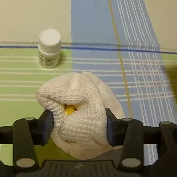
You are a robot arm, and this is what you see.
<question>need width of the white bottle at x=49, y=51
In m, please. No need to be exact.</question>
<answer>approximately 0.03 m</answer>
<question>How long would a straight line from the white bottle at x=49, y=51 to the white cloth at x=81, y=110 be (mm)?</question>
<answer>approximately 93 mm</answer>
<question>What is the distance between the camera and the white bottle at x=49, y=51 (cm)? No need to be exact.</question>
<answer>approximately 20 cm</answer>
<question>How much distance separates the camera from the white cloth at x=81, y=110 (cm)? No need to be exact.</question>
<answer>approximately 13 cm</answer>
